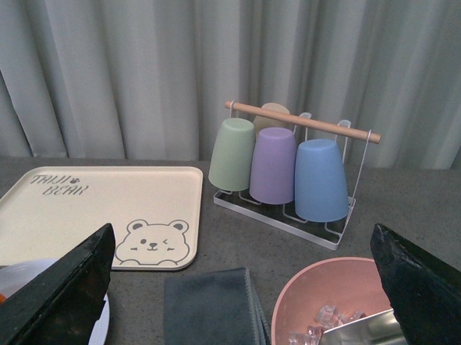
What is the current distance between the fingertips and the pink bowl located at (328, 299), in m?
0.305 metres
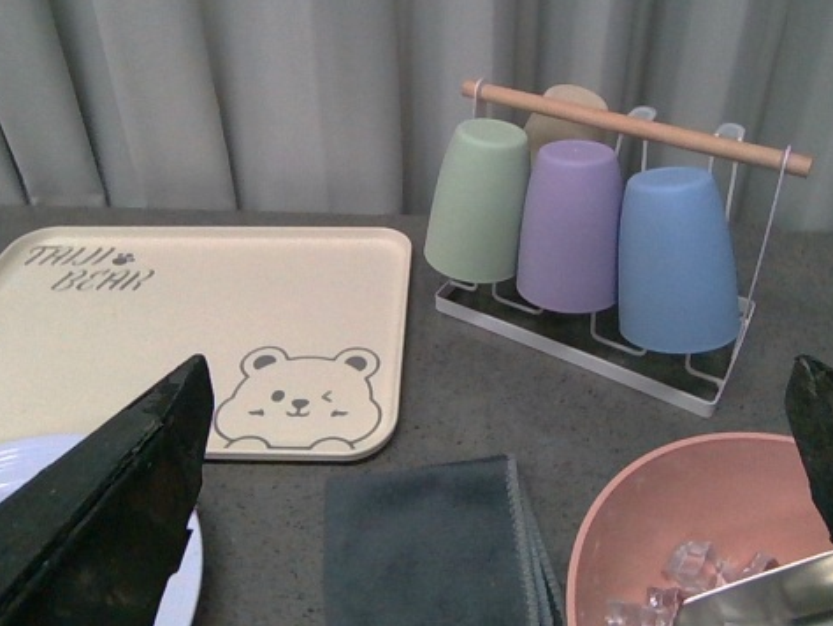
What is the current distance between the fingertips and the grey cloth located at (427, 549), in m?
0.322 metres
